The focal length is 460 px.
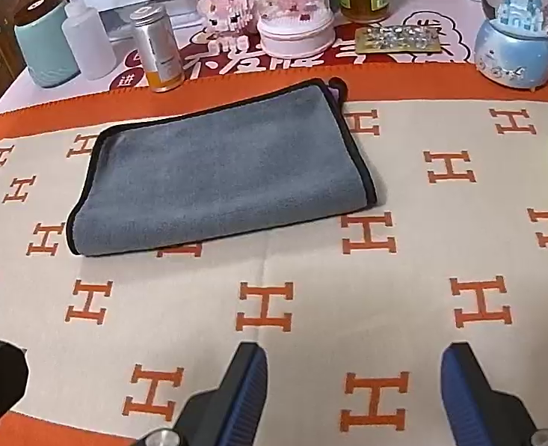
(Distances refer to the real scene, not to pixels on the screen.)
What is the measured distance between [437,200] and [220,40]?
1.341ft

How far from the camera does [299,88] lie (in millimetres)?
507

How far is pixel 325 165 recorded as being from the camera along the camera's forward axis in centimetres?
42.7

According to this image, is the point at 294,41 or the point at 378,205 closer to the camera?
the point at 378,205

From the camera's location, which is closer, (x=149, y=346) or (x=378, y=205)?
(x=149, y=346)

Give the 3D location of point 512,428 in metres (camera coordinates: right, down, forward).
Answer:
(0.047, 0.042, 0.077)

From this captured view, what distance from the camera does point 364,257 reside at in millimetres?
383

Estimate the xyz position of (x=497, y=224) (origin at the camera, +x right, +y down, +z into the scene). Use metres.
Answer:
(0.199, 0.000, 0.375)

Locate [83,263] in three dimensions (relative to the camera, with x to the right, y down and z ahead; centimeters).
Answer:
(-19.7, 3.9, 44.0)

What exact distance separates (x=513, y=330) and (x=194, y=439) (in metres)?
0.305

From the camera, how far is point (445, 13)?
24.55 inches

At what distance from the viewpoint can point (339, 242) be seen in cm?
39.6

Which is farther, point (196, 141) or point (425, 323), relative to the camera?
point (196, 141)

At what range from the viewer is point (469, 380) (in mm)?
95

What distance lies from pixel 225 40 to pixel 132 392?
0.494 metres

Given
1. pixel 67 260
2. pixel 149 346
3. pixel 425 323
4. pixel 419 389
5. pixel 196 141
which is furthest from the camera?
pixel 196 141

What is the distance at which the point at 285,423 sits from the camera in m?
0.309

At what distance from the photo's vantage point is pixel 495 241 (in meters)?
0.365

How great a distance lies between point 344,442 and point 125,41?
0.718m

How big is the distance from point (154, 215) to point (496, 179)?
1.090 ft

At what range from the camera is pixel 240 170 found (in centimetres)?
45.7

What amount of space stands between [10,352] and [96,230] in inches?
12.49

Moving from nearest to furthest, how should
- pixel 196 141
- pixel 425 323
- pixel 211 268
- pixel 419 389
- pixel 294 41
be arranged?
pixel 419 389
pixel 425 323
pixel 211 268
pixel 196 141
pixel 294 41
